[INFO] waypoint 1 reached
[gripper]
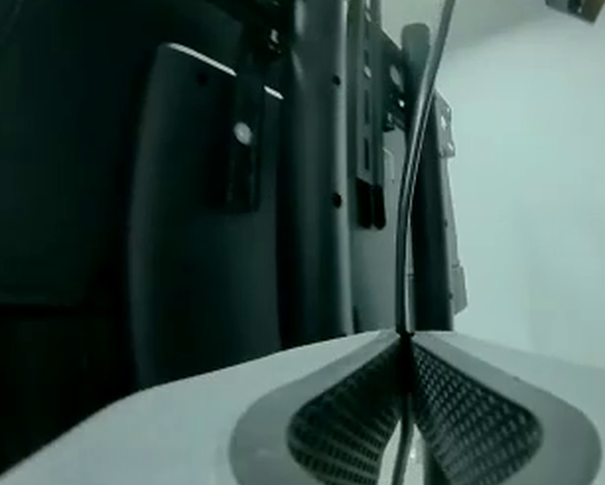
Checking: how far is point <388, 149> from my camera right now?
about 14.4 inches
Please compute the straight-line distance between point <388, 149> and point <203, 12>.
about 10.4 inches
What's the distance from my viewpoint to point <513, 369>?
about 2.7 inches
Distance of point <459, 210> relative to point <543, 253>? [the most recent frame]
about 19.3 inches
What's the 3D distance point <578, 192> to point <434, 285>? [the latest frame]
about 45.5 inches
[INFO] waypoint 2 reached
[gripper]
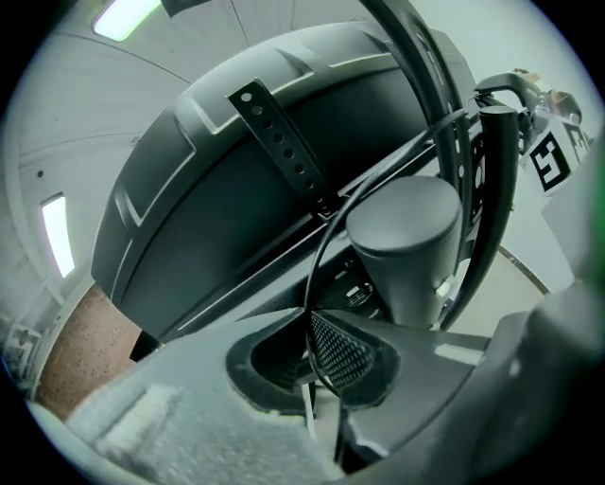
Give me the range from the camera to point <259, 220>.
about 5.4 inches
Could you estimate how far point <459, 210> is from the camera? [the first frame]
about 55.1 inches
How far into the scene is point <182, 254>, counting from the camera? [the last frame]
about 5.2 inches
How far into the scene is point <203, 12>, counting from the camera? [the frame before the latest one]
about 8.3 inches
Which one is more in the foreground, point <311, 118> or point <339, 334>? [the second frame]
point <339, 334>
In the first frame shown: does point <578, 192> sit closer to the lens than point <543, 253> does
yes
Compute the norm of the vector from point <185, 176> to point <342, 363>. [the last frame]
about 7.6 inches
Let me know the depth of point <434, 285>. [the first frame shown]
about 13.1 inches
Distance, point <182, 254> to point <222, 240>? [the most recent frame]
about 2.1 inches
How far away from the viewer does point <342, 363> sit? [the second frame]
about 2.7 inches
